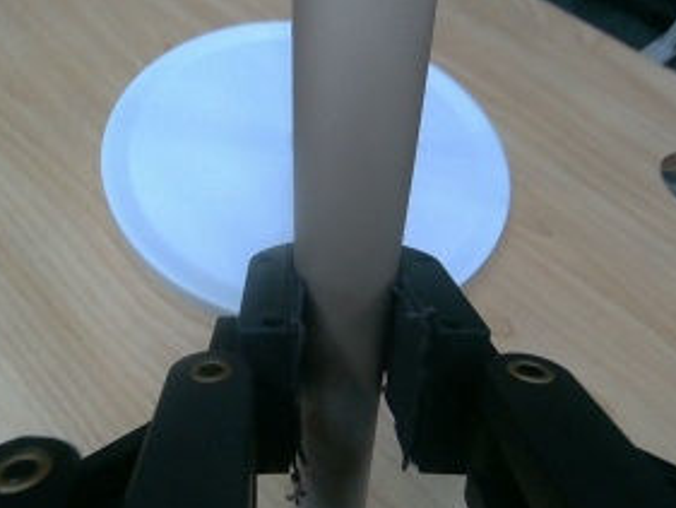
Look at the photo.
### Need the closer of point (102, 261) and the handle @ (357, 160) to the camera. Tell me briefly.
Weighing point (102, 261) against the handle @ (357, 160) for camera distance, the nearer is the handle @ (357, 160).

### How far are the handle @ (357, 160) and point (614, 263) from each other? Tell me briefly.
Measured in 3D, the distance from the handle @ (357, 160) to point (614, 263) is 24.2 cm.

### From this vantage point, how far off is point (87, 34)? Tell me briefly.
Along the camera's viewing axis, point (87, 34) is 31.6 cm out.

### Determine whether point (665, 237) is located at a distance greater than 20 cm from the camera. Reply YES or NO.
YES.

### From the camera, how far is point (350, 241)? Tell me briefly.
The distance between the lens and point (350, 241) is 8.1 cm.

